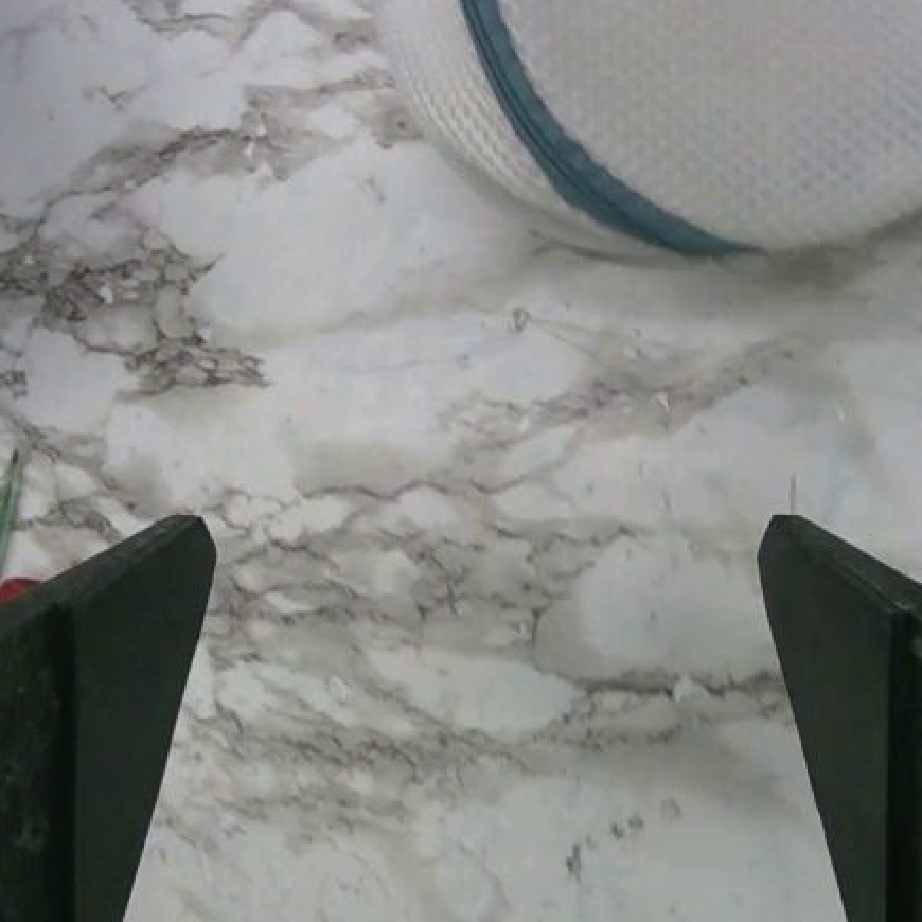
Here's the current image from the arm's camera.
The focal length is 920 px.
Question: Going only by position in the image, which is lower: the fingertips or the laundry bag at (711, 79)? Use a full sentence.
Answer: The fingertips are lower in the image.

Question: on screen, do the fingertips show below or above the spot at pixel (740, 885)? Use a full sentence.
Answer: The fingertips appear above the spot at pixel (740, 885) in the shot.

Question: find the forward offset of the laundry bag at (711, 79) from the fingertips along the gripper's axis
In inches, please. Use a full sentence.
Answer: The fingertips would come level with the laundry bag at (711, 79) after a forward move of 4.3 in.

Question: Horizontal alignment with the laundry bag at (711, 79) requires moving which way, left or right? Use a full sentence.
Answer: In this image, the laundry bag at (711, 79) sits on the gripper's right.

